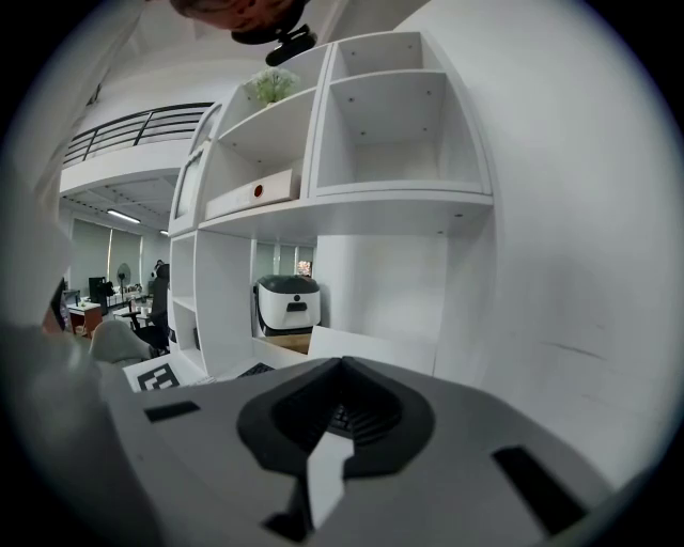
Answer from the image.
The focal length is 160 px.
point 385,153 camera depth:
43.4 centimetres.
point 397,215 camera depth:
27.3 centimetres.
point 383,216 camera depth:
28.7 centimetres.
